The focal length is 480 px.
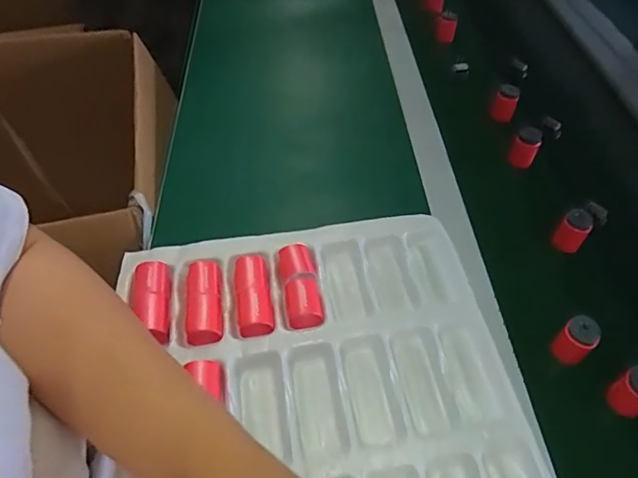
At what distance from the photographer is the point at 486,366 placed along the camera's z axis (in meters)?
0.39

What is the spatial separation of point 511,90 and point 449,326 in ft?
1.22

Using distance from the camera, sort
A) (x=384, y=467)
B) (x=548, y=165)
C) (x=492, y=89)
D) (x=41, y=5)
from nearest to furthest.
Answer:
(x=384, y=467) → (x=492, y=89) → (x=548, y=165) → (x=41, y=5)

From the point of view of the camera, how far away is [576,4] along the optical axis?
98.1 centimetres

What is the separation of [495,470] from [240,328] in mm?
233

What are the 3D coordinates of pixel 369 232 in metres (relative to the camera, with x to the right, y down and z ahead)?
(0.053, -0.007, 0.491)

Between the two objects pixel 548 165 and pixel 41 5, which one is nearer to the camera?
pixel 548 165

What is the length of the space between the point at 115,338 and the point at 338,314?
0.19m

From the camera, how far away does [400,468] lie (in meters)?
0.35

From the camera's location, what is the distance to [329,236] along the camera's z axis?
19.09 inches

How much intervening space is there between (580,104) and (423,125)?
408 millimetres

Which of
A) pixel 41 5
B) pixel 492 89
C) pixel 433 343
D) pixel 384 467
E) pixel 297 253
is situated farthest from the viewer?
pixel 41 5

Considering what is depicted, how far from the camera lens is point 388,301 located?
0.45 metres

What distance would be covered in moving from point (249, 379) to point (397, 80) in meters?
0.51

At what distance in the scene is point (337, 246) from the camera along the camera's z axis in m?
0.48

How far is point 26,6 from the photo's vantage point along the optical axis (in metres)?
1.86

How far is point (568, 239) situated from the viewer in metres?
0.49

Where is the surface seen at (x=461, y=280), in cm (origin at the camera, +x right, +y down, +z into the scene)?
(13.6, 3.9, 44.4)

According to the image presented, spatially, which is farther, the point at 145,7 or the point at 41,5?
the point at 41,5

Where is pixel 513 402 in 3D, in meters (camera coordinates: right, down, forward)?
(0.156, 0.131, 0.369)

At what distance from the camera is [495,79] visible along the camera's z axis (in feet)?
2.15

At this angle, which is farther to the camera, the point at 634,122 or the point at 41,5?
the point at 41,5

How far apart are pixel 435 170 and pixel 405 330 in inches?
9.77
